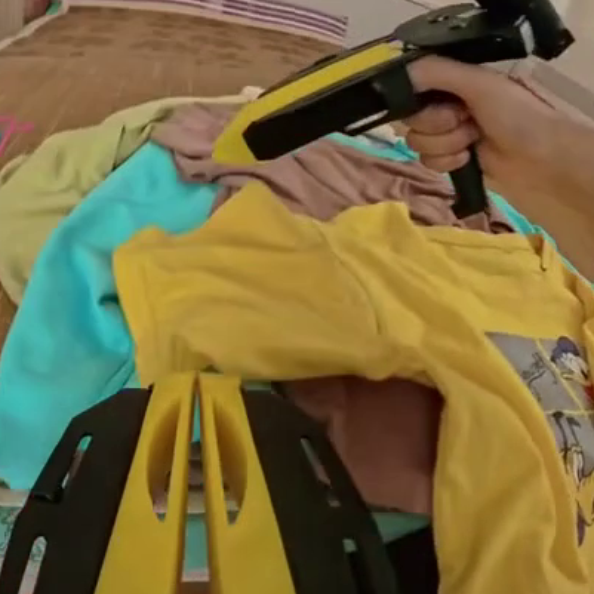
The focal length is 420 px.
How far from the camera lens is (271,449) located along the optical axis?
0.090 meters

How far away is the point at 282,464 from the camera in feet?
0.282

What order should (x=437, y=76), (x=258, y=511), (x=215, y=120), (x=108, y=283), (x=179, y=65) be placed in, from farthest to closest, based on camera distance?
(x=179, y=65)
(x=215, y=120)
(x=108, y=283)
(x=437, y=76)
(x=258, y=511)

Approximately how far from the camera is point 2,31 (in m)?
1.179

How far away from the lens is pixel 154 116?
53.6cm

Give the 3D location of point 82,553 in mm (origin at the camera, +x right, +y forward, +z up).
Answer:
(-37, 57, -45)

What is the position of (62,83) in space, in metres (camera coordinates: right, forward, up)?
(-0.430, 0.689, 0.444)

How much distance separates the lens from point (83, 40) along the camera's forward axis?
1033 mm

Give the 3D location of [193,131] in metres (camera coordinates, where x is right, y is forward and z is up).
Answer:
(-0.123, 0.506, 0.215)

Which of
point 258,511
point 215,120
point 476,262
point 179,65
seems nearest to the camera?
point 258,511

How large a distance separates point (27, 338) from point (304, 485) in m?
0.196

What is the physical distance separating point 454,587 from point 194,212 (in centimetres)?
35.7

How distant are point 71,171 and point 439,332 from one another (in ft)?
1.228

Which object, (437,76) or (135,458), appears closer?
(135,458)

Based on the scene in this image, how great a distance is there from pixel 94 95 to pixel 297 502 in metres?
0.800

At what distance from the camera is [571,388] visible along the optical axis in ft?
1.183

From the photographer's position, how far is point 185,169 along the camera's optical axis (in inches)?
16.61

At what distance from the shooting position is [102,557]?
0.058 meters

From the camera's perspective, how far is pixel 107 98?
2.161ft

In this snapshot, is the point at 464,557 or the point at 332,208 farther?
the point at 332,208

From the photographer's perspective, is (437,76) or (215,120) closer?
(437,76)

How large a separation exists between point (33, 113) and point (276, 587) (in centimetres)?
73.2

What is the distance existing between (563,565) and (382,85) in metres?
0.311
